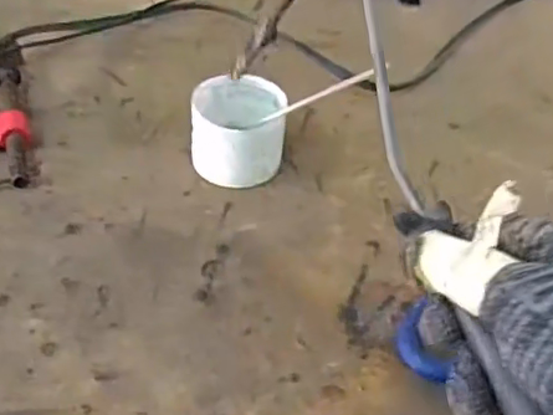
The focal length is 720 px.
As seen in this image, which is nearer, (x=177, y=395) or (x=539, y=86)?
(x=177, y=395)

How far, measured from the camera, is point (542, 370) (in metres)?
0.256

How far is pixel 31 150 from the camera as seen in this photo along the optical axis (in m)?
0.510

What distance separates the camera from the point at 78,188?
1.608 feet

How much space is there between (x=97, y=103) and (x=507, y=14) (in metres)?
0.419

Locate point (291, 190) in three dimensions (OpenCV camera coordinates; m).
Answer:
(0.010, -0.012, 0.508)

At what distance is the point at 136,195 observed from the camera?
1.608ft

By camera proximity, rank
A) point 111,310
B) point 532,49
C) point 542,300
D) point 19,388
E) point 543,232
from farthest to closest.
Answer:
point 532,49 > point 111,310 > point 19,388 > point 543,232 > point 542,300

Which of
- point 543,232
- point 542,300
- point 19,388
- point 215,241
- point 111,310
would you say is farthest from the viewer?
point 215,241

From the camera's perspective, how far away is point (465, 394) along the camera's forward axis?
0.303 m

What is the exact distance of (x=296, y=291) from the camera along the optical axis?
0.441 meters

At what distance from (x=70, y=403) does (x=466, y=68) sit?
445 millimetres

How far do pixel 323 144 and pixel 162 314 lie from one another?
0.195m

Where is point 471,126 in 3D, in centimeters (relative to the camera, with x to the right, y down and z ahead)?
(15.6, -6.5, 58.3)

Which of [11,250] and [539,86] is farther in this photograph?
[539,86]

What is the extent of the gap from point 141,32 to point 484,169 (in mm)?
317

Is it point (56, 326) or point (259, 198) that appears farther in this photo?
point (259, 198)

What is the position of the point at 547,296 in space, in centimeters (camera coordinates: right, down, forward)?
(9.6, 3.2, 26.0)

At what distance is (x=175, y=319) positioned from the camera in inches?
16.57

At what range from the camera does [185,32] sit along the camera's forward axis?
637 mm

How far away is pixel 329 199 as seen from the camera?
50.2 cm

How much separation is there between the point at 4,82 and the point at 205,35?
0.582 feet
